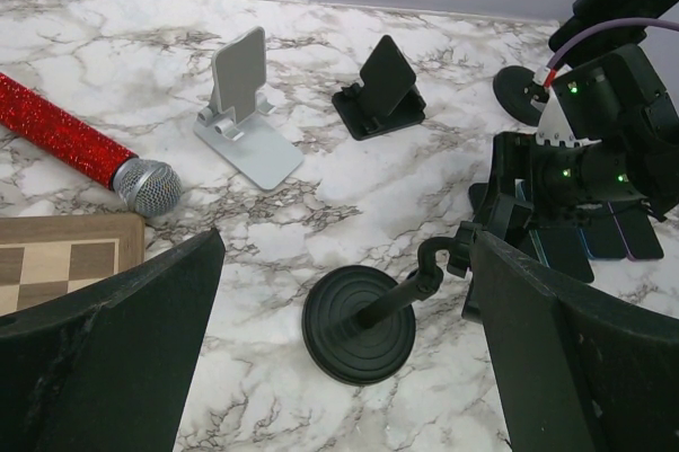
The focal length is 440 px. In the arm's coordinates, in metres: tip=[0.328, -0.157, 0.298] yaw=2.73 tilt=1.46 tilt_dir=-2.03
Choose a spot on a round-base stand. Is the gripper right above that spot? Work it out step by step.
Round-base stand: pixel (361, 322)
Going straight down, the gripper lands at: (237, 378)
Offset right in the image ≈ 0.103 m
Offset up in the image ≈ 0.051 m
Image right, in the arm's axes = (cos(yaw), sin(yaw)) = (cos(2.73), sin(2.73)) = (-0.916, 0.400)
Image up, in the arm's axes = (-sin(yaw), cos(yaw)) = (-0.400, -0.916)
Move = offset right × image right + offset up × image up = 0.103 × (-0.916, 0.400) + 0.051 × (-0.400, -0.916) = (-0.115, -0.006) m
Target = tip + move = (0.328, -0.157) + (-0.115, -0.006) = (0.213, -0.163) m
Length of the move = √((-0.115)² + (-0.006)²) = 0.115 m
Lined up (within 0.02 m)? 0.115 ≥ 0.02, so no
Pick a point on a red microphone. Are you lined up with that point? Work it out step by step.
Red microphone: pixel (68, 142)
Going straight down, the gripper lands at: (237, 378)
Offset right in the image ≈ -0.176 m
Offset up in the image ≈ 0.175 m
Image right, in the arm's axes = (cos(yaw), sin(yaw)) = (cos(2.73), sin(2.73)) = (-0.916, 0.400)
Image up, in the arm's axes = (-sin(yaw), cos(yaw)) = (-0.400, -0.916)
Move = offset right × image right + offset up × image up = -0.176 × (-0.916, 0.400) + 0.175 × (-0.400, -0.916) = (0.091, -0.231) m
Target = tip + move = (0.328, -0.157) + (0.091, -0.231) = (0.419, -0.388) m
Length of the move = √(0.091² + (-0.231)²) = 0.248 m
Lined up (within 0.02 m)? 0.248 ≥ 0.02, so no
